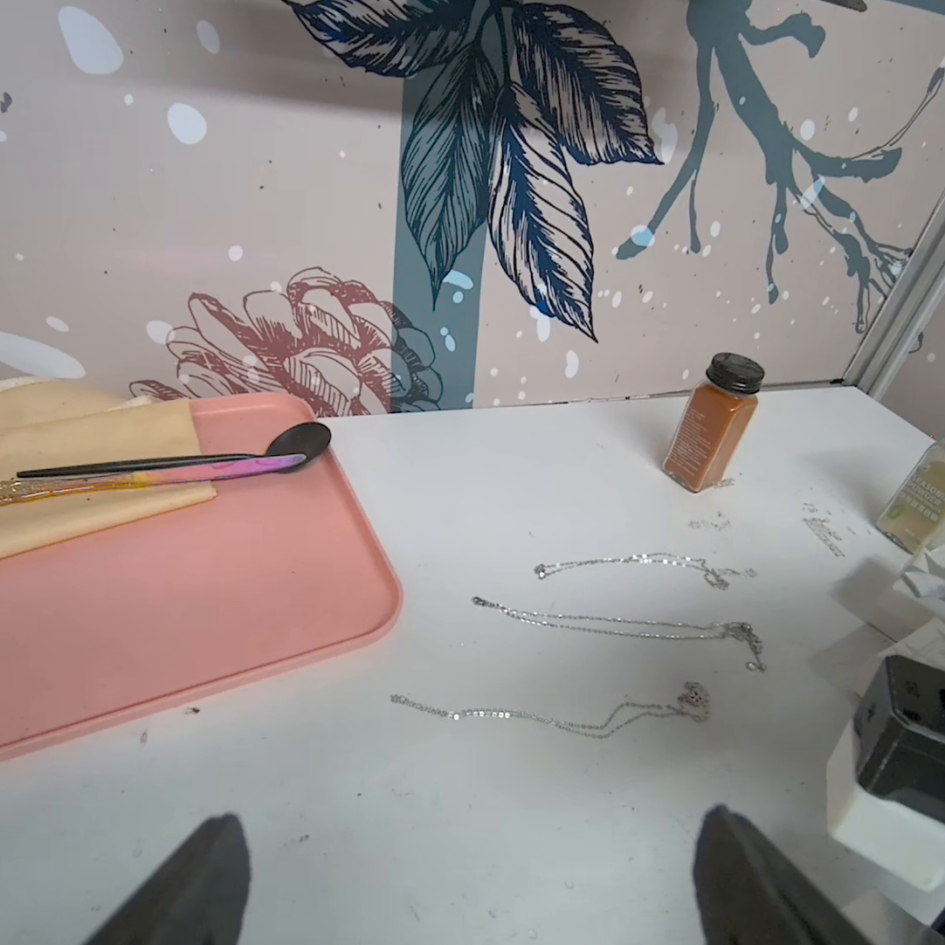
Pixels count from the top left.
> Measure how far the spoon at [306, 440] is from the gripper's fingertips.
I'd put it at 39.7 cm.
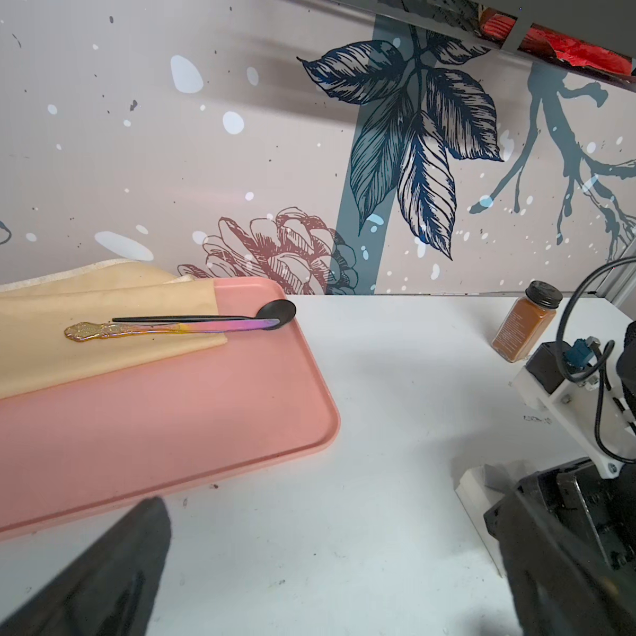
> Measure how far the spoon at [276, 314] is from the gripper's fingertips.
I'd put it at 37.4 cm.
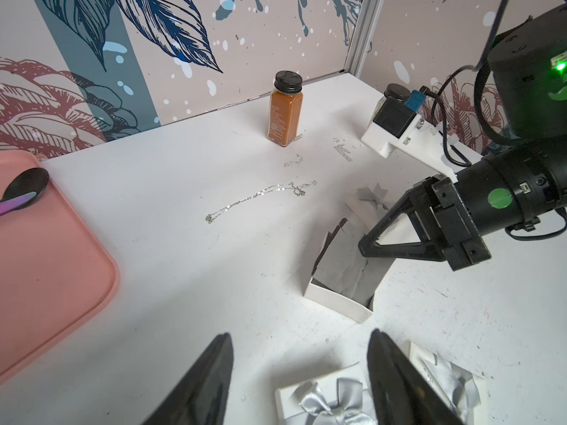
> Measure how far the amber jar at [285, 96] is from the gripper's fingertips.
I'd put it at 34.7 cm.
